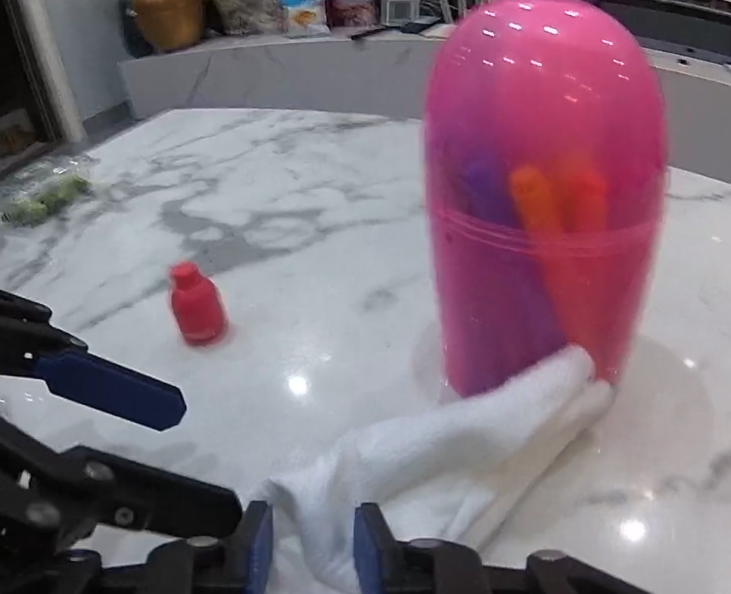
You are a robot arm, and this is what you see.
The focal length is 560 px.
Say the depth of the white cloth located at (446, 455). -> roughly 148 mm
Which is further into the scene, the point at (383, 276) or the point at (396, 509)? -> the point at (383, 276)
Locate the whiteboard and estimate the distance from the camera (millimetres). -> I can't tell, because I don't see any whiteboard.
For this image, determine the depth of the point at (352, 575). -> roughly 132 mm
